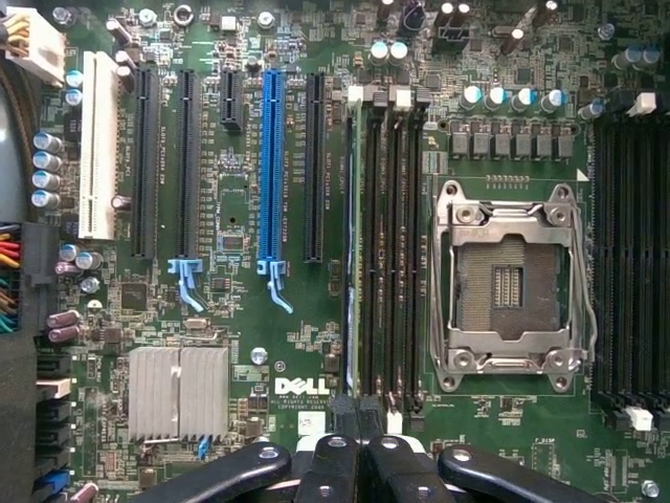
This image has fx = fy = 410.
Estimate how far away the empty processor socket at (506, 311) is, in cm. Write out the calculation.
Real size ≈ 8.4 cm
Edges: (506, 373), (507, 201)
Size in pixels = √((507 − 506)² + (373 − 201)²) = 172 px
Depth = focal length × real size ÷ size in pixels = 410 × 8.4 ÷ 172 = 20.0 cm
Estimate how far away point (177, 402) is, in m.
0.19
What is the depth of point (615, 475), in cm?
20.5
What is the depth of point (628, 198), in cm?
20.5
